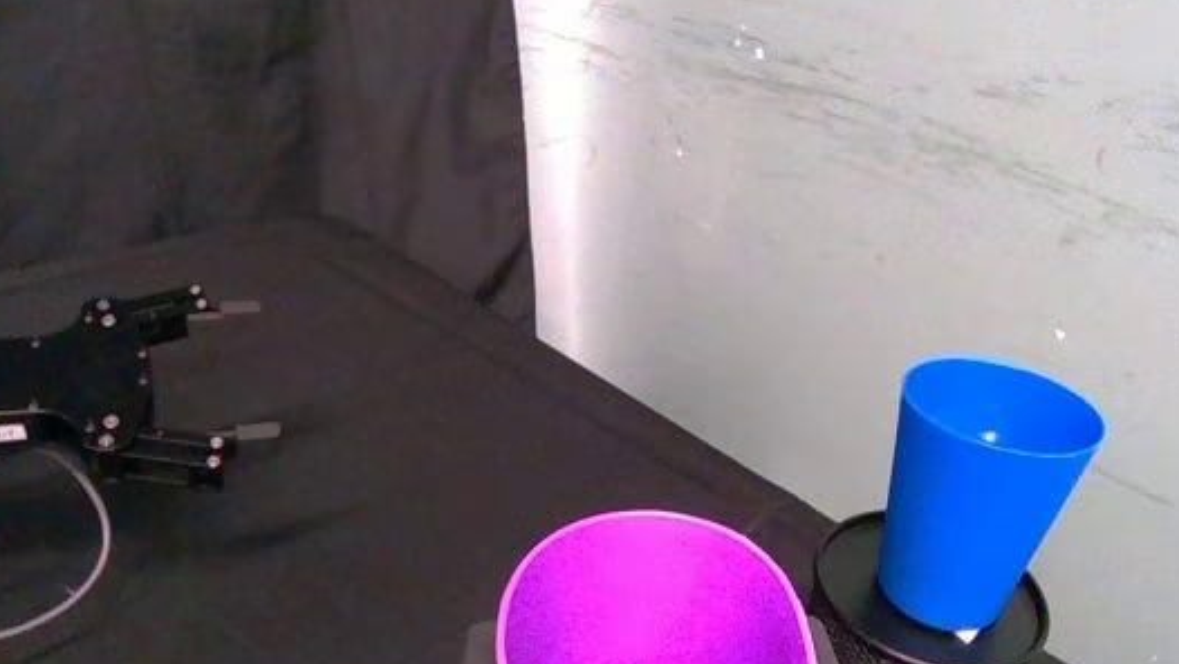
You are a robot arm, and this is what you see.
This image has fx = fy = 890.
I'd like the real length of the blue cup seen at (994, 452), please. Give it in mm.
I'd put the blue cup seen at (994, 452) at 94 millimeters.
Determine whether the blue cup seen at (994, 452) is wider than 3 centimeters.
yes
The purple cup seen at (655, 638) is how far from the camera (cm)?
That's 17.1 centimeters.
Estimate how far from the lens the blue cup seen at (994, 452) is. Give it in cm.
Estimated at 26.4 centimeters.
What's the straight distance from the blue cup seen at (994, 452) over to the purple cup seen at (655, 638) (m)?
About 0.146 meters apart.
